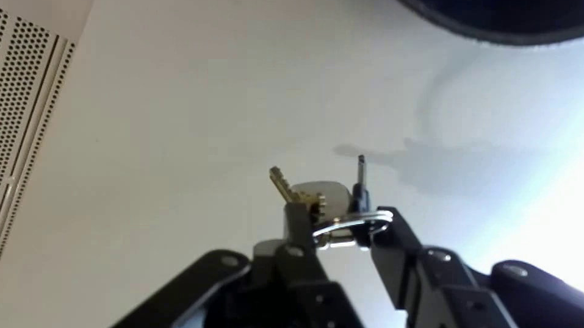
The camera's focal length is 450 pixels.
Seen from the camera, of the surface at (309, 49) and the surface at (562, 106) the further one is the surface at (562, 106).
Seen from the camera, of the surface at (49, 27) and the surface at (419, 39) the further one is the surface at (49, 27).
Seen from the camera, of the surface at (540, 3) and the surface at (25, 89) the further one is the surface at (25, 89).
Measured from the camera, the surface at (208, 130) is 9.3 inches away.
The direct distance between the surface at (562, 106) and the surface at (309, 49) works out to 6.2 inches.
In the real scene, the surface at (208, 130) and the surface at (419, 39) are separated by 4.7 inches, point to point.
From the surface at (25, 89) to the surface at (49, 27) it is 2.4 inches.
